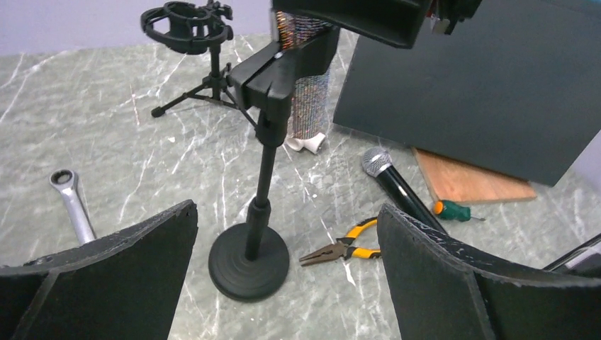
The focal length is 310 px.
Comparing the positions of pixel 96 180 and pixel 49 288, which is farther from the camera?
pixel 96 180

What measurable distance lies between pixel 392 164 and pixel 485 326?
47.9 centimetres

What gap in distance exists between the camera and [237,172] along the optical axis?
0.51 metres

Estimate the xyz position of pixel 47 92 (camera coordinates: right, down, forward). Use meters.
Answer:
(-0.437, -0.138, 0.524)

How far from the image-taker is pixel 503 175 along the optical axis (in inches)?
23.70

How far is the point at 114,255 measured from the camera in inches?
3.26

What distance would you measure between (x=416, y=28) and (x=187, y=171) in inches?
16.53

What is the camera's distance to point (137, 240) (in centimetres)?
9.4

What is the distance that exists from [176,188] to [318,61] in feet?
1.13

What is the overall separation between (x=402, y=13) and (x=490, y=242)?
50.5cm

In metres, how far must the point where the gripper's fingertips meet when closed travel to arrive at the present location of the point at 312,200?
0.36

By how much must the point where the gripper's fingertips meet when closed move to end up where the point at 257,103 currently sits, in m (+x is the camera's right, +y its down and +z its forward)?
(-0.019, -0.059, 0.035)

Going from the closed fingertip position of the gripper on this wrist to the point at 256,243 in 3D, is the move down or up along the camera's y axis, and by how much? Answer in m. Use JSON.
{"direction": "down", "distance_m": 0.070}

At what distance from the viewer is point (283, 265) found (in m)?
0.42

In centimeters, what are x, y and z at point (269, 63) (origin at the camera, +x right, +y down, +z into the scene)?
(-1.8, -6.7, 18.8)

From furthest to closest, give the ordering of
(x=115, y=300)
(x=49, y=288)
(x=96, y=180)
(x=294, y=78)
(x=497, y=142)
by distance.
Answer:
(x=497, y=142)
(x=96, y=180)
(x=294, y=78)
(x=115, y=300)
(x=49, y=288)

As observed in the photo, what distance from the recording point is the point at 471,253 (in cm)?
8.7

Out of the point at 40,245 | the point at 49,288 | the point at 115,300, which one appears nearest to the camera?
the point at 49,288

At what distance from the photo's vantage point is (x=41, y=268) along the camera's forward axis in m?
0.07

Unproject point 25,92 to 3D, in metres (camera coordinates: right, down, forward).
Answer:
(-0.468, -0.136, 0.516)

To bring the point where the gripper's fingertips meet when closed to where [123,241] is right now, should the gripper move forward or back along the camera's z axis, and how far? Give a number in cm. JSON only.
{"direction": "back", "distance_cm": 5.7}

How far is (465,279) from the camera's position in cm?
7.1

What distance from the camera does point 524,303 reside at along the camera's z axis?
2.08 inches

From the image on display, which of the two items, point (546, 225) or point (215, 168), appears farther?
point (546, 225)

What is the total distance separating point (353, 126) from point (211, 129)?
25.8cm

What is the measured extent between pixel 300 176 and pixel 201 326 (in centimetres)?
26.5

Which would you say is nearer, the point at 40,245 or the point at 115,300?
the point at 115,300
